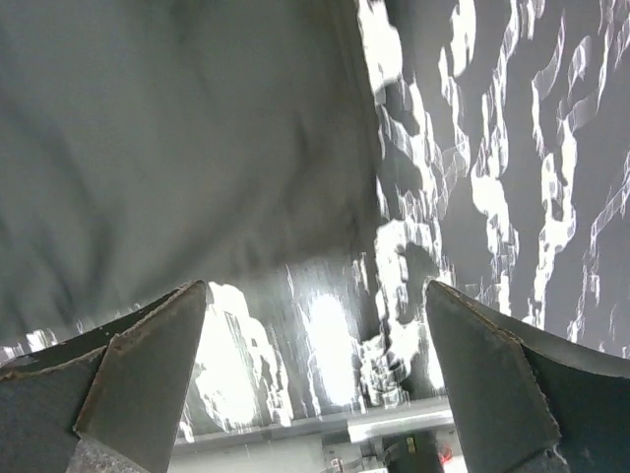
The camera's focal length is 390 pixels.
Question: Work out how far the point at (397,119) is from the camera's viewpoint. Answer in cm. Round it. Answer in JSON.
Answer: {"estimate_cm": 26}

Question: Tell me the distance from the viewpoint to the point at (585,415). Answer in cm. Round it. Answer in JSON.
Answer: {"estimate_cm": 6}

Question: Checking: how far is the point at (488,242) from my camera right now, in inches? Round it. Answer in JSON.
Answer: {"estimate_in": 13}

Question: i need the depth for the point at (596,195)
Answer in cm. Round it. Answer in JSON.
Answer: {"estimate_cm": 31}

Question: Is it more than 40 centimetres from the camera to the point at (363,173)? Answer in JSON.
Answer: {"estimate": false}

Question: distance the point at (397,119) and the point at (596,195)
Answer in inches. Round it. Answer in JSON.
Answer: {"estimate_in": 7}

